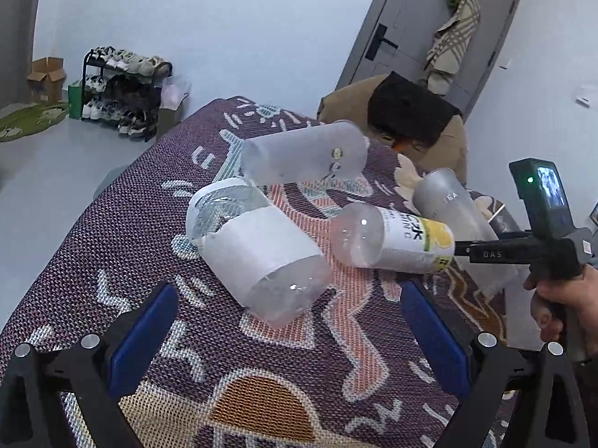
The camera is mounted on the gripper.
Looking at the image, the woven counter cloth at (x=332, y=404) is positioned relative to the frosted cup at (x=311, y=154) in this vertical direction: down.
Pushing the woven counter cloth at (x=332, y=404) to the frosted cup moves it, in depth from the camera, farther
